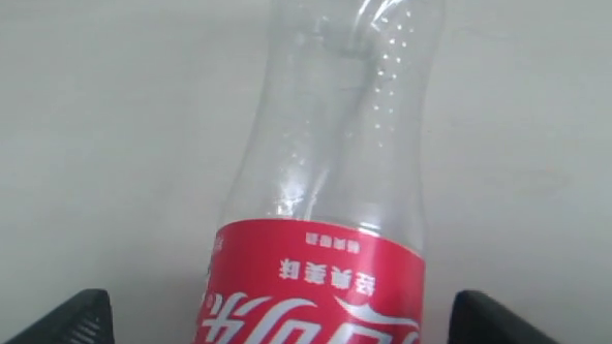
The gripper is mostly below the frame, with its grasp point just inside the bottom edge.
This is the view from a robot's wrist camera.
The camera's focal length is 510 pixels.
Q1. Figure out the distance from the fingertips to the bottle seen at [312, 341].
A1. 0.7 centimeters

